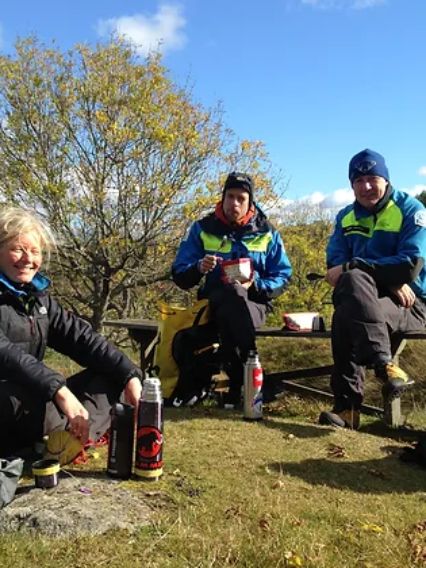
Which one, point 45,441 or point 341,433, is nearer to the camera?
point 45,441

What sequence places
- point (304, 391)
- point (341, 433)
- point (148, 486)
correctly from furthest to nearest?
point (304, 391), point (341, 433), point (148, 486)

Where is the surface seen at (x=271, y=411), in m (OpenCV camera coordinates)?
(0.54, 1.19, 5.66)

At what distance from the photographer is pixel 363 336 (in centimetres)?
448

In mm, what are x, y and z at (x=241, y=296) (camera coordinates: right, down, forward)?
(237, 110, 5145)

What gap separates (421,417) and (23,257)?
4.30 meters

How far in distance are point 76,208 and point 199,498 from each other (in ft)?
27.7

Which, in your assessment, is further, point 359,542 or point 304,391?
point 304,391

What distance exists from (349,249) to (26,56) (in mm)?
7958

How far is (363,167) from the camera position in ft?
16.9

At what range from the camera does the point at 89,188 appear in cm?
1094

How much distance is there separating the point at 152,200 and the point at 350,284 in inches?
281

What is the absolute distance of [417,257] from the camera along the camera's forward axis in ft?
16.2

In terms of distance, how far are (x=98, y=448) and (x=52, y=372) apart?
3.47ft

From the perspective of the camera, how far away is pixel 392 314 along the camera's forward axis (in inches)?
193

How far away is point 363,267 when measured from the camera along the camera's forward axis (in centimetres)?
491

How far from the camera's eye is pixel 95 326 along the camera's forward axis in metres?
11.6

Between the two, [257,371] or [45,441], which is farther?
[257,371]

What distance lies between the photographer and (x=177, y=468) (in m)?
3.53

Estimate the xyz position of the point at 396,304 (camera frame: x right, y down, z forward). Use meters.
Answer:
(1.51, 0.18, 5.07)

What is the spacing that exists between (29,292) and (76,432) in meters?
0.98

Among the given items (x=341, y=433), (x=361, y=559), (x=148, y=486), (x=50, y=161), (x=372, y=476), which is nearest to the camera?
(x=361, y=559)

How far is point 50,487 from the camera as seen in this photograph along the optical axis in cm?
303
